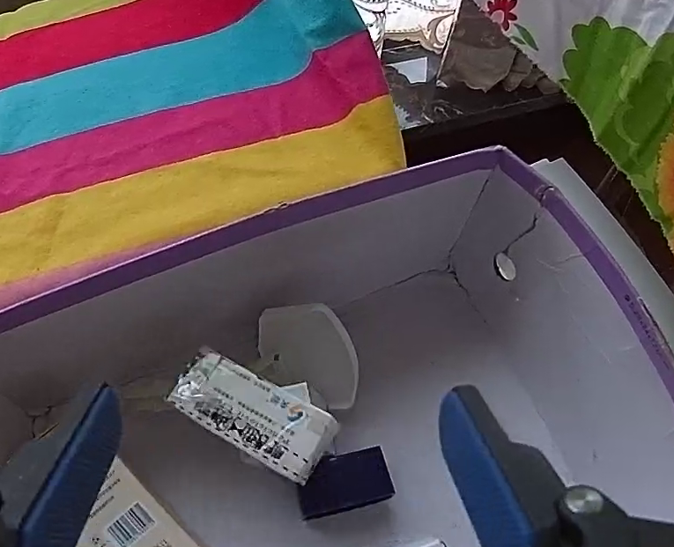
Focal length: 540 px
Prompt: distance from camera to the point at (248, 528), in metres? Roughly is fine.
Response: 0.27

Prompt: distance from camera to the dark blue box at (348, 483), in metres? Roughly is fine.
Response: 0.27

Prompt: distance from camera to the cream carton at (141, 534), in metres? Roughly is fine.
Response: 0.22

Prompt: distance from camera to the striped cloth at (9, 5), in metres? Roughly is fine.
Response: 0.34

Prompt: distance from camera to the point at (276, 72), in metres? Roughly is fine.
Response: 0.30

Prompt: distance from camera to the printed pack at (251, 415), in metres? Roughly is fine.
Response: 0.24

